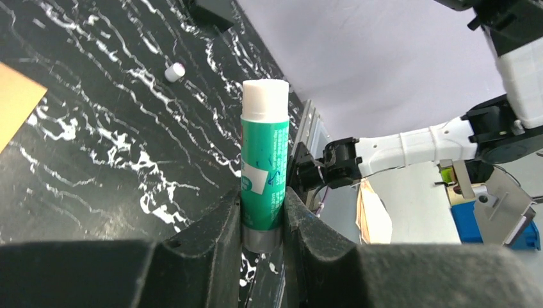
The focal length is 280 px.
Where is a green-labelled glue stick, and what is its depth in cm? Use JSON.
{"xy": [264, 102], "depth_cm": 10.3}
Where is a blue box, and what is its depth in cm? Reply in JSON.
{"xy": [526, 242], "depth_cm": 204.7}
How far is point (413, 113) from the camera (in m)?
0.777
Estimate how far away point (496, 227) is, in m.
0.758
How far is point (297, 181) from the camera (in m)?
0.610
